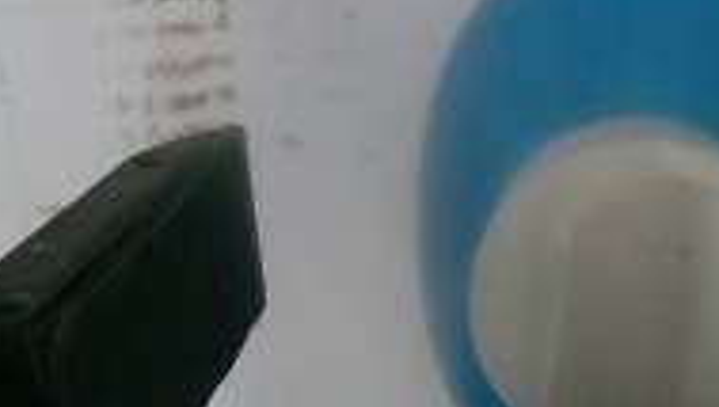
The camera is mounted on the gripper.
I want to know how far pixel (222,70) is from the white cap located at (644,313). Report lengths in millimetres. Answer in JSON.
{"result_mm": 215}
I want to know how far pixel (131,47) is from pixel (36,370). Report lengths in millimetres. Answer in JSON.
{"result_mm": 216}
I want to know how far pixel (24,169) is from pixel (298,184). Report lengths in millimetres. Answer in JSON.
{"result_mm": 88}
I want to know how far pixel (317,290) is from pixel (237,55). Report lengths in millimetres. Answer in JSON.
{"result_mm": 80}
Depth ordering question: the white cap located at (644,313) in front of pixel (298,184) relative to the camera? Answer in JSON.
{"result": true}
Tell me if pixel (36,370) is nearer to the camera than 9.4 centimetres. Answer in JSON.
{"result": true}
